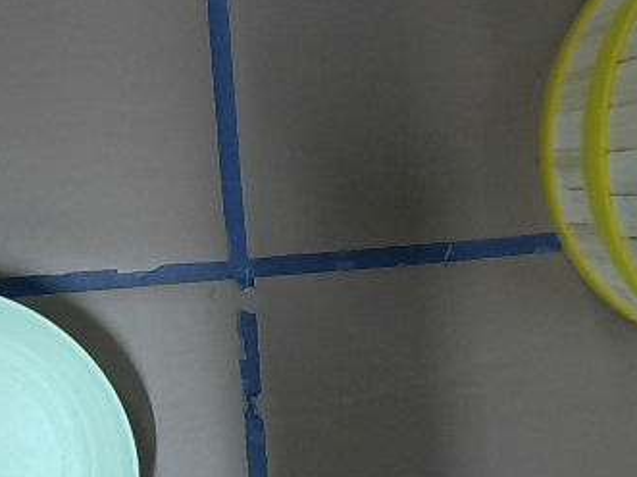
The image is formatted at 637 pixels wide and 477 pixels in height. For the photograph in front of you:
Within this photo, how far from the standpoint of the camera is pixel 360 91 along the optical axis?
0.457 metres

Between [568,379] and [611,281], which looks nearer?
[611,281]

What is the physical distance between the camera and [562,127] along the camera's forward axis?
1.445 feet

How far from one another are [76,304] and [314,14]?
189mm

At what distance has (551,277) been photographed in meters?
0.475

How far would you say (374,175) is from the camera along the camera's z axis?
461 millimetres

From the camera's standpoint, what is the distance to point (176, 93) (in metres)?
0.447

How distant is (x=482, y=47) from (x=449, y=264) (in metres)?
0.109

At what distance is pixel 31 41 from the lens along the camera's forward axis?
1.435 feet

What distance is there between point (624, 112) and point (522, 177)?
0.090 m

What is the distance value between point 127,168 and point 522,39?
20.6 cm

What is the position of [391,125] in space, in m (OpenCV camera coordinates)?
(0.036, -0.056, 0.460)

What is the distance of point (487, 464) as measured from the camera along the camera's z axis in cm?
47.8

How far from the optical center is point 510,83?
46.5cm

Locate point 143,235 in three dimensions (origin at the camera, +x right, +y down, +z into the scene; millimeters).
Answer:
(-89, -2, 450)

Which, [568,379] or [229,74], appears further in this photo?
[568,379]

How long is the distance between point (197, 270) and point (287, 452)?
0.108 m

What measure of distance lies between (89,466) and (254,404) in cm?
9.2

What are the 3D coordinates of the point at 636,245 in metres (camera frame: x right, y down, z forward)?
(0.131, 0.003, 0.391)

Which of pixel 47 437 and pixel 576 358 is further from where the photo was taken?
pixel 576 358

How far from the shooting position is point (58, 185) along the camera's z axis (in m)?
0.444
